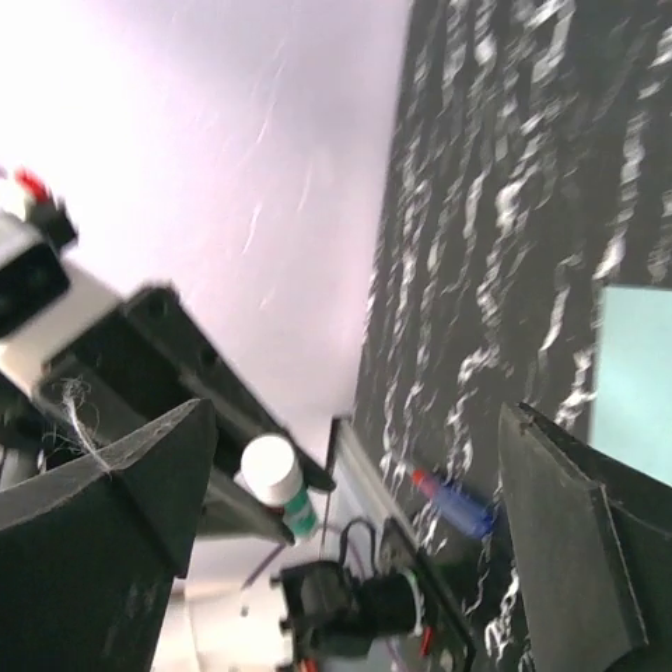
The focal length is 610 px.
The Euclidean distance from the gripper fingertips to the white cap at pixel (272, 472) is 90mm.
